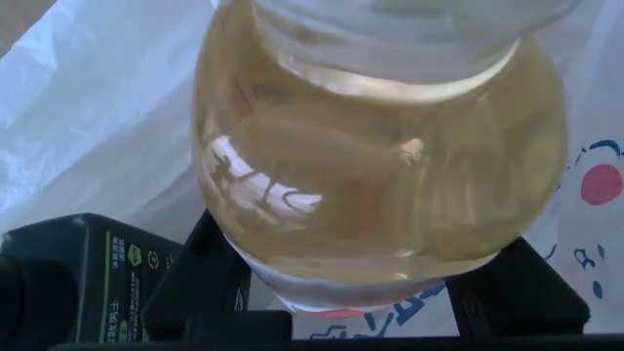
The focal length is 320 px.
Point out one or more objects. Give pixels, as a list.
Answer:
- yellow drink bottle [379, 146]
- dark pump bottle [88, 283]

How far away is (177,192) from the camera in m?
0.190

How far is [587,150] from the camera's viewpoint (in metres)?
0.188

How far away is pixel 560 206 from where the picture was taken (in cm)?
18.2

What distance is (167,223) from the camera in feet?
0.624

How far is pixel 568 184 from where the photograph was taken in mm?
184
